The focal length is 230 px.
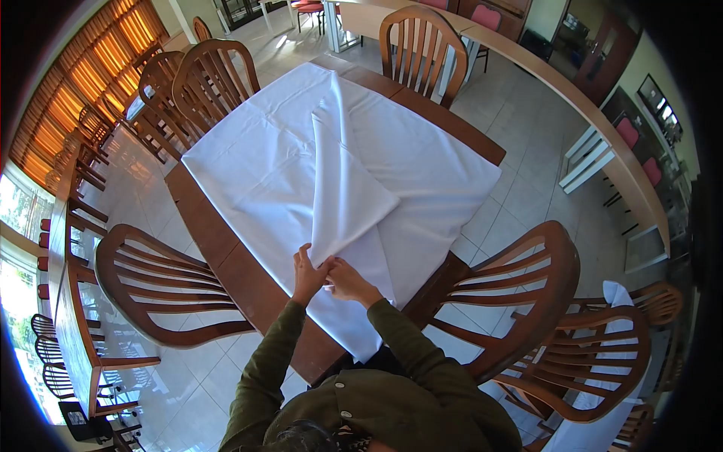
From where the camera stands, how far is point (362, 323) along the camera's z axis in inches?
20.47

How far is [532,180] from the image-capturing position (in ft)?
4.592

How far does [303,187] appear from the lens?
656 mm

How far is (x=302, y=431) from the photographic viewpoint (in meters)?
0.171

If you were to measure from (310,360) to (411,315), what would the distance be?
0.452 meters

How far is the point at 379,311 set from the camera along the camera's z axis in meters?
0.426

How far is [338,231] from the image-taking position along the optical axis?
23.17 inches

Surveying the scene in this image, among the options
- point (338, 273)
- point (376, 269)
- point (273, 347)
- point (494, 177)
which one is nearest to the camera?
point (273, 347)

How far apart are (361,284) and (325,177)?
329mm

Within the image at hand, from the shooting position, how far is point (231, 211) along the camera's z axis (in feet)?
2.113

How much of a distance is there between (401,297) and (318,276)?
22.0cm

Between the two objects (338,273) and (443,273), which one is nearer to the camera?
(338,273)

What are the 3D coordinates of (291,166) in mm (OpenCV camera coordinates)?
(-191, -209, 687)

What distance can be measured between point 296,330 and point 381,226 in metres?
0.342

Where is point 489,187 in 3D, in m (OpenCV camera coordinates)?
(0.426, -0.143, 0.627)

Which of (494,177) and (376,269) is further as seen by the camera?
(494,177)

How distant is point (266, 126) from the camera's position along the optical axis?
0.754 metres

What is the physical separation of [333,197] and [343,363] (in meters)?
0.440

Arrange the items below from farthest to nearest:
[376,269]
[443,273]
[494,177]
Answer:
[443,273], [494,177], [376,269]

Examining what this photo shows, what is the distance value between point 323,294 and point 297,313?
0.151 meters

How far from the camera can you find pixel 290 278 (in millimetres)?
568

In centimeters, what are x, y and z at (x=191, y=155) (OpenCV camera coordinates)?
(-66.9, -32.2, 74.9)
